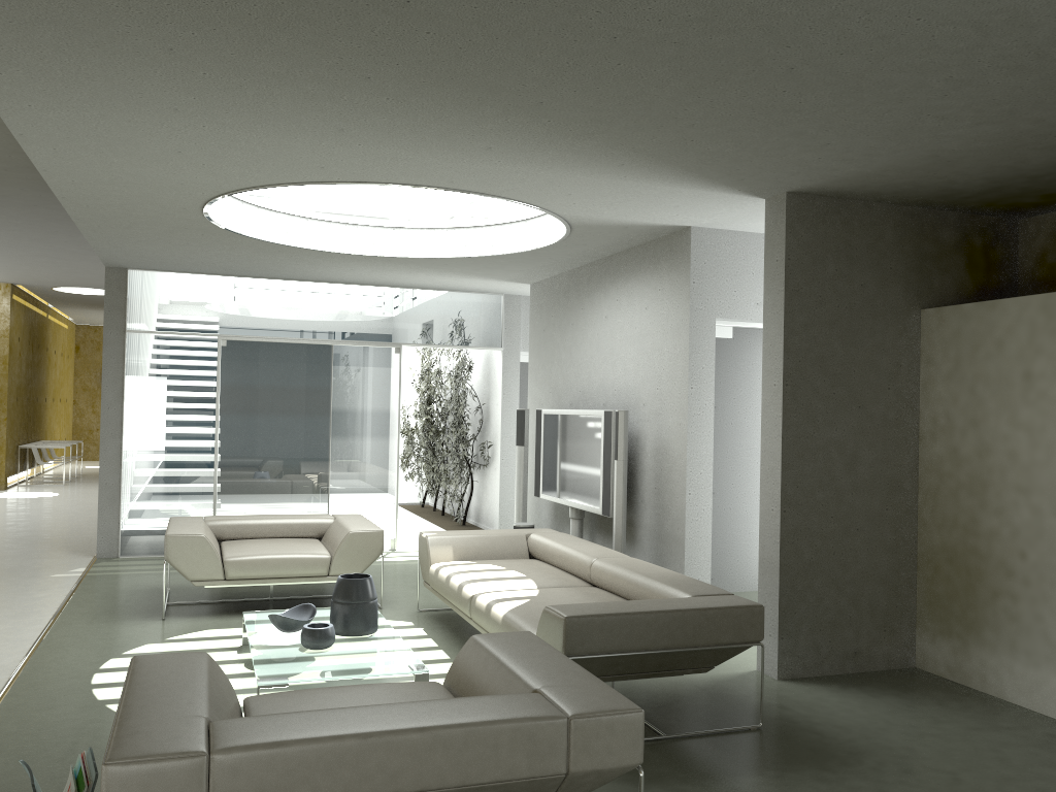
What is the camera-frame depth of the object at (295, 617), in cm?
507.1
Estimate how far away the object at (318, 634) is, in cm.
474.0
